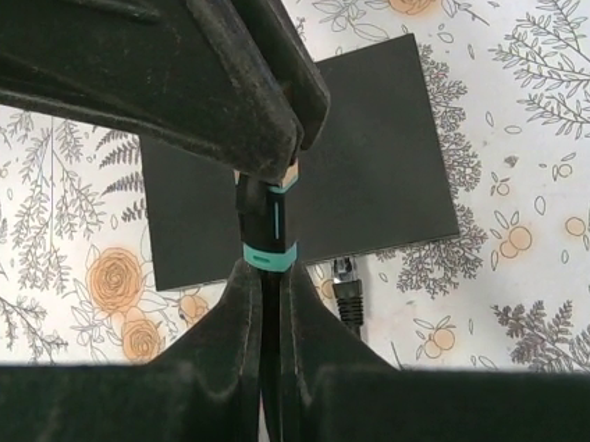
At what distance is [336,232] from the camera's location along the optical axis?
0.263 meters

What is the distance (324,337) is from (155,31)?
0.060 meters

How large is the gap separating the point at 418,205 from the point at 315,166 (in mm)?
53

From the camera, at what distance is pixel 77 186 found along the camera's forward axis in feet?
1.141

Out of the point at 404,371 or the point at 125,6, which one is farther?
the point at 125,6

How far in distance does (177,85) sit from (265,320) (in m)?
0.045

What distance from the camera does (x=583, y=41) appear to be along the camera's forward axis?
25.9cm

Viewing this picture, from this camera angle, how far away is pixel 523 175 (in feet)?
0.859

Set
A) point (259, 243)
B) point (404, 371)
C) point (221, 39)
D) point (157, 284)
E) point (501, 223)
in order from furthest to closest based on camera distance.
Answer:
point (157, 284) > point (501, 223) > point (259, 243) > point (221, 39) > point (404, 371)

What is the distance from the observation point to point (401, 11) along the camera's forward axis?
0.290m

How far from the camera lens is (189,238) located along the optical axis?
0.288 m

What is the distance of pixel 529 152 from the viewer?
26.2 cm

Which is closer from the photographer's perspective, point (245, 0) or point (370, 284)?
point (245, 0)

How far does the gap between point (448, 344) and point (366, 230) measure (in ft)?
0.223

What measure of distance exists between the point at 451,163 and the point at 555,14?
88 millimetres

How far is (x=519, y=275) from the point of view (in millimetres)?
258

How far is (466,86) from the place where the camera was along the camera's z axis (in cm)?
27.5

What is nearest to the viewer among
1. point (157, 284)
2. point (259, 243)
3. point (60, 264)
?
point (259, 243)

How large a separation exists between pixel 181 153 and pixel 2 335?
7.19 inches

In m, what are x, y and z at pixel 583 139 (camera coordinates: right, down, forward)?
(0.134, -0.038, 0.255)

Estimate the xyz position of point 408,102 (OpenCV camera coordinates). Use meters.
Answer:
(0.054, -0.056, 0.259)

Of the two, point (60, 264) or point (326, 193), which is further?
point (60, 264)

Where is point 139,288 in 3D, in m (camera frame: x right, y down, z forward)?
(-0.092, 0.040, 0.325)
